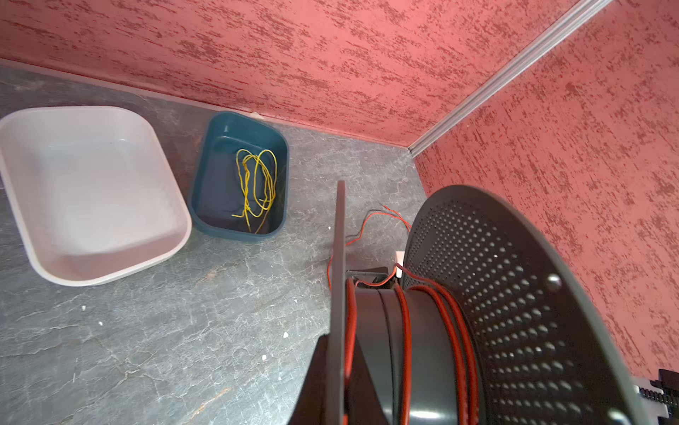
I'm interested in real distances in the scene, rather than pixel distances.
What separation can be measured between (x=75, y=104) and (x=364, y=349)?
59.1 cm

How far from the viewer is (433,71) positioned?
638mm

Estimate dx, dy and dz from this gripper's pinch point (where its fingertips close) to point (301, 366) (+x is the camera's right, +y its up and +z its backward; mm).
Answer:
(-64, -215, -344)

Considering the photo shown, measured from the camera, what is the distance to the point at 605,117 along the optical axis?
0.56 m

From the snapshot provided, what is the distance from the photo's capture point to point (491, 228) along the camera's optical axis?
0.10 meters

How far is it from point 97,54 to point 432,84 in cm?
74.7

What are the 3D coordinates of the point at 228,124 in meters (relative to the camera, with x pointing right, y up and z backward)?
(-0.227, 0.168, -0.500)

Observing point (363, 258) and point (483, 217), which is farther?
point (363, 258)

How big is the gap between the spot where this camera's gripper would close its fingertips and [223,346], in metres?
0.38

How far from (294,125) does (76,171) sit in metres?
0.44

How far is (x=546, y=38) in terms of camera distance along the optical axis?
622 mm

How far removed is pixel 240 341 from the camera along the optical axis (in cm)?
40.2

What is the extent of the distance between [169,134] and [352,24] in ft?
1.35

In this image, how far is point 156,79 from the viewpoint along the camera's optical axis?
0.48 m

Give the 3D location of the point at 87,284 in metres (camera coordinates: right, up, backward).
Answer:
(-0.300, -0.082, -0.286)

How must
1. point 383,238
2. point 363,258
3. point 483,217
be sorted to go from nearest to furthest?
point 483,217
point 363,258
point 383,238

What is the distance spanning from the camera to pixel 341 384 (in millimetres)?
60

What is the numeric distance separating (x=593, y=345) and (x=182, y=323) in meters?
0.45

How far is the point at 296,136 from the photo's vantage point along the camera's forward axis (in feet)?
2.12

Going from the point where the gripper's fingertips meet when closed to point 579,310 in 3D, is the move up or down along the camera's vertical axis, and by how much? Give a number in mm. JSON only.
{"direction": "up", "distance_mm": 25}

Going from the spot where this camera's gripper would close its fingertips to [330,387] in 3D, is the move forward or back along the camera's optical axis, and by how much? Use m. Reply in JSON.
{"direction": "back", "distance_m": 0.034}

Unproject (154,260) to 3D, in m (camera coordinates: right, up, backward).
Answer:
(-0.252, -0.063, -0.329)

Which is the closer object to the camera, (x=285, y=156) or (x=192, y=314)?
(x=192, y=314)

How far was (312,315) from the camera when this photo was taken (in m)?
0.48

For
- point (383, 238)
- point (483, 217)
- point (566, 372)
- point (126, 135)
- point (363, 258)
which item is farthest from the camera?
point (383, 238)

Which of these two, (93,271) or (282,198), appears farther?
(282,198)
